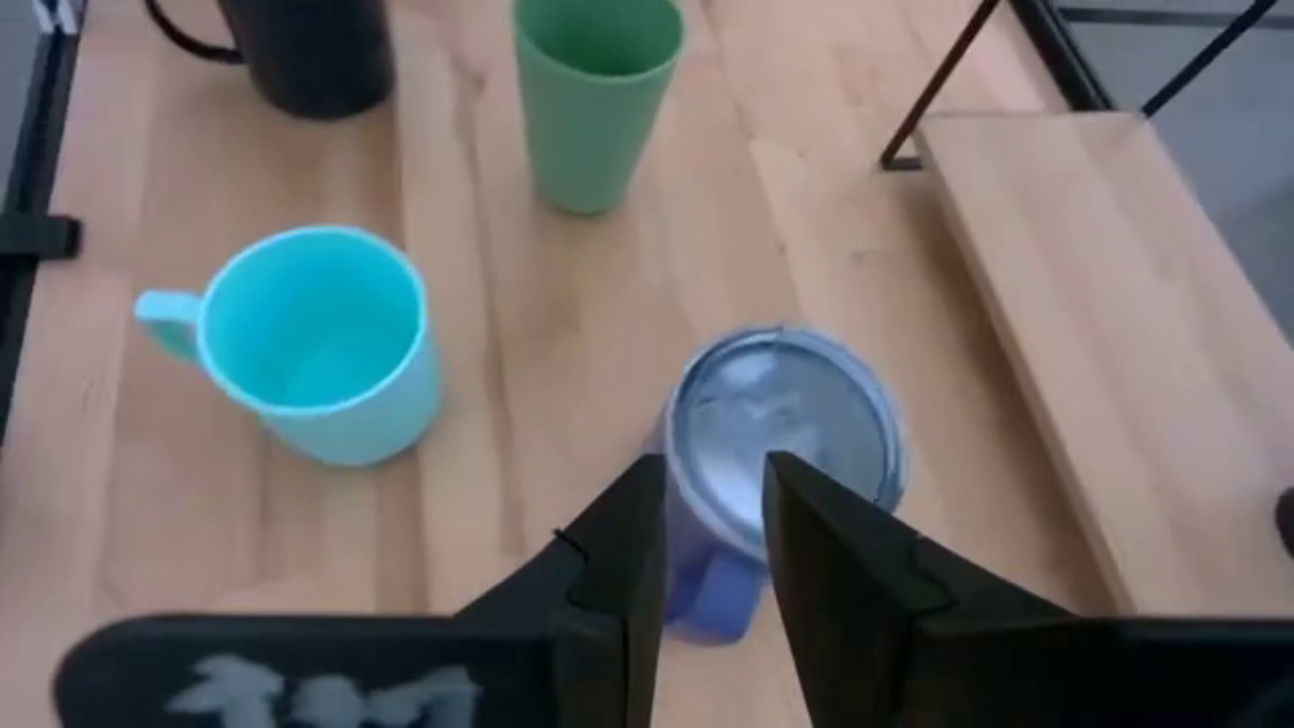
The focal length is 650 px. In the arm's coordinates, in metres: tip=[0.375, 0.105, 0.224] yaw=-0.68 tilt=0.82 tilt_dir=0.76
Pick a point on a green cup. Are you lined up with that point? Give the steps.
Green cup: at (591, 92)
Going straight down, the gripper lands at: (605, 609)
Offset right in the picture ≈ -0.022 m
Offset up in the picture ≈ 0.215 m
Picture right, in the arm's axes = (cos(yaw), sin(yaw)) = (cos(-0.68), sin(-0.68)) = (0.778, -0.629)
Picture up, in the arm's axes = (-sin(yaw), cos(yaw)) = (0.629, 0.778)
Move = offset right × picture right + offset up × picture up = -0.022 × (0.778, -0.629) + 0.215 × (0.629, 0.778) = (0.118, 0.181) m
New position = tip + move = (0.375, 0.105) + (0.118, 0.181) = (0.493, 0.286) m
Distance to move = √(0.118² + 0.181²) = 0.216 m
Lined up (within 0.02 m)? 0.216 ≥ 0.02, so no
